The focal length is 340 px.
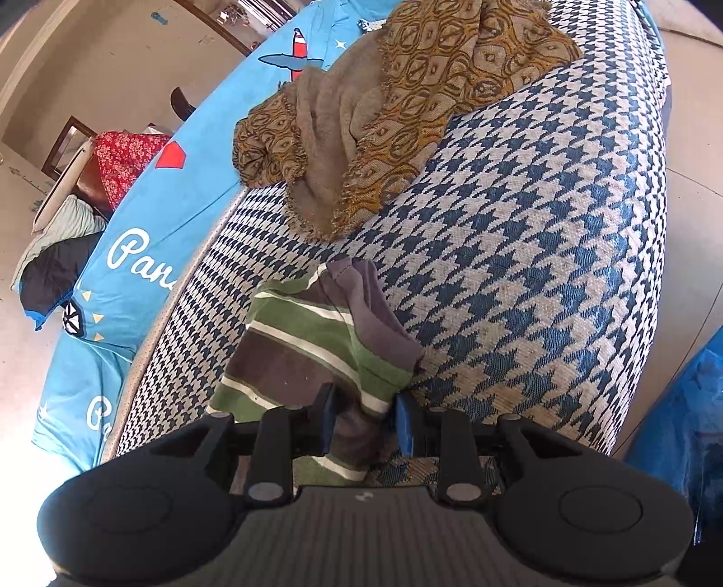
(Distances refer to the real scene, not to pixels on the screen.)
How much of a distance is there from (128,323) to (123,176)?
967 millimetres

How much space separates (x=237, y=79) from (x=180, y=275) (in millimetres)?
387

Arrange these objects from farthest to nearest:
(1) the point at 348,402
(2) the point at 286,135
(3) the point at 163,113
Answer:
(3) the point at 163,113 → (2) the point at 286,135 → (1) the point at 348,402

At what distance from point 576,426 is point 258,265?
327mm

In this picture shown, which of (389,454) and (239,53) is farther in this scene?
(239,53)

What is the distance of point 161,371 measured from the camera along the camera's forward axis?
40.7 centimetres

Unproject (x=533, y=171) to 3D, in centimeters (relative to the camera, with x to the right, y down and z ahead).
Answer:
(10.9, -9.0, 18.2)

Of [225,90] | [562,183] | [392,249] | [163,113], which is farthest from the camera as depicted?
[163,113]

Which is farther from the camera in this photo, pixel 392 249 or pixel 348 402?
pixel 392 249

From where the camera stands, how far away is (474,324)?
0.547 ft

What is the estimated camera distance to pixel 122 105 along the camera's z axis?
2.394m

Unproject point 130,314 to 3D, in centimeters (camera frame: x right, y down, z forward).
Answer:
(-38.9, 0.2, 46.7)

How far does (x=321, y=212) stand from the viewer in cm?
30.1

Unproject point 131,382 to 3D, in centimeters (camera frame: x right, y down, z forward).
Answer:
(-38.6, 11.6, 45.7)

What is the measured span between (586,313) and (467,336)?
6.5 centimetres

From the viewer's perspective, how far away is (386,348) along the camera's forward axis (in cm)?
14.5

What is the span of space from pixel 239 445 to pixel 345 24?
832 mm

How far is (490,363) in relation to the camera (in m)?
0.154

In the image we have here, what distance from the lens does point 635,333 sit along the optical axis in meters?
0.157

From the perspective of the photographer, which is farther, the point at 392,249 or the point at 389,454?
the point at 392,249

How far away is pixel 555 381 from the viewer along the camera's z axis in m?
0.140

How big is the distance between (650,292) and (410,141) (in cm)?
21.1

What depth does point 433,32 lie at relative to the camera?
0.231m
